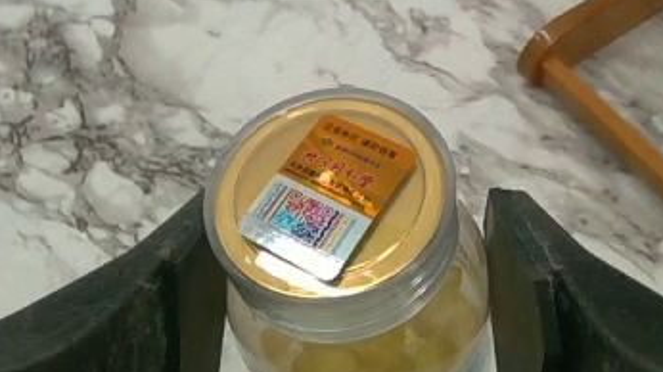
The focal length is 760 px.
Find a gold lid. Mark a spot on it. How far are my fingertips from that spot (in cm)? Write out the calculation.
Where the fingertips would meet: at (363, 203), depth ~ 14.9 cm
Gold lid: at (401, 232), depth ~ 11.1 cm
Forward = object depth - fingertip depth = 11.1 - 14.9 = -3.8 cm
Right of the fingertips ~ 0.7 cm
Down from the fingertips ~ 0.0 cm
Total distance = sqrt(forward**2 + right**2 + down**2) = sqrt((-3.8)**2 + 0.7**2 + 0.0**2) = 3.9 cm
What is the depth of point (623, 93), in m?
0.408
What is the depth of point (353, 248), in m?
0.109
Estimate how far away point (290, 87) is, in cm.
40.3
